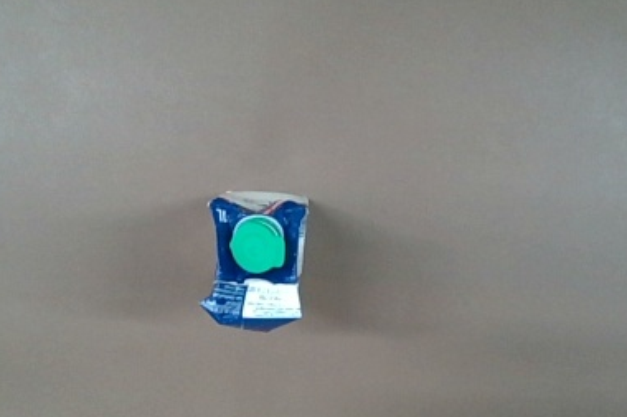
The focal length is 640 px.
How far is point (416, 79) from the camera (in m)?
0.562
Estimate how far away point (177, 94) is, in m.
0.566
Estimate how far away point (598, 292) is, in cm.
58.1
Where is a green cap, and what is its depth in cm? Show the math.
Position in the image: (258, 243)
Edges: (257, 215), (257, 272)
Size in the image = 272 - 215 = 57 px
Real size ≈ 3.4 cm
Distance = focal length * real size / size in the image = 640 * 3.4 / 57 = 38.2 cm
